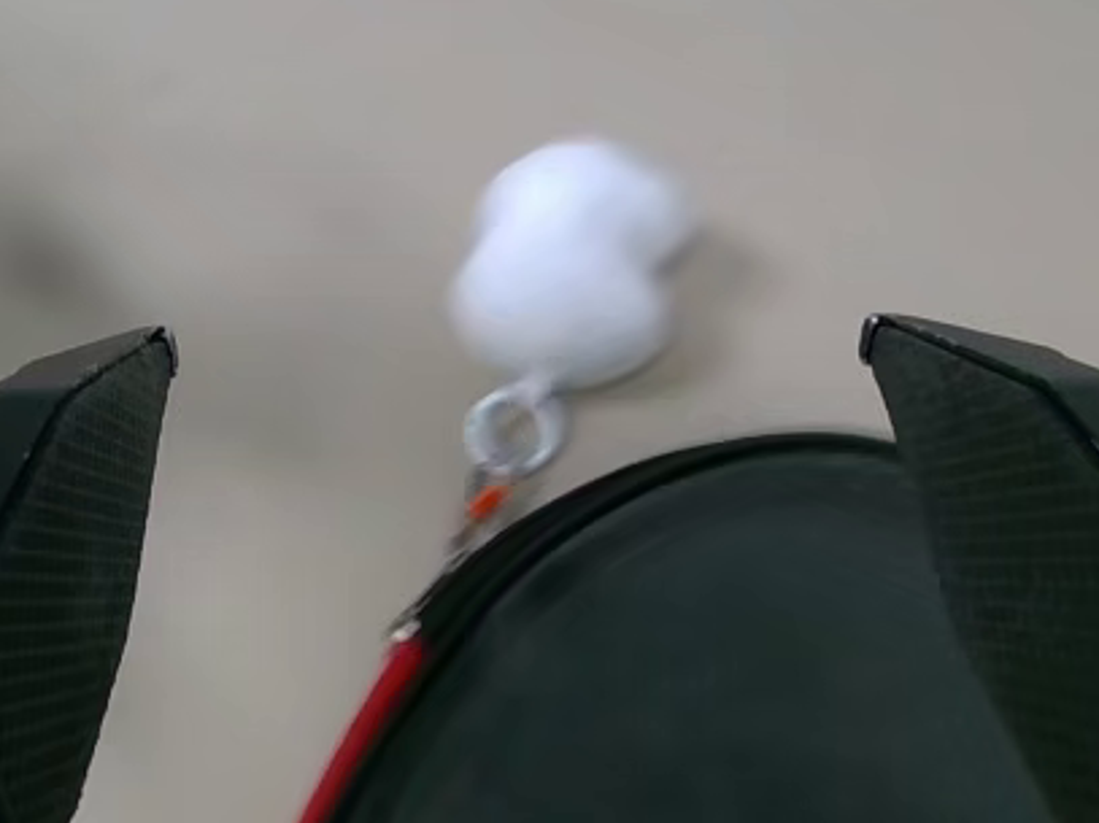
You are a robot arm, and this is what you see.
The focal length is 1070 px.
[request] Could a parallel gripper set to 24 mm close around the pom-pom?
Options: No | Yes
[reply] No
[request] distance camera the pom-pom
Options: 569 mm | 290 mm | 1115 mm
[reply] 290 mm
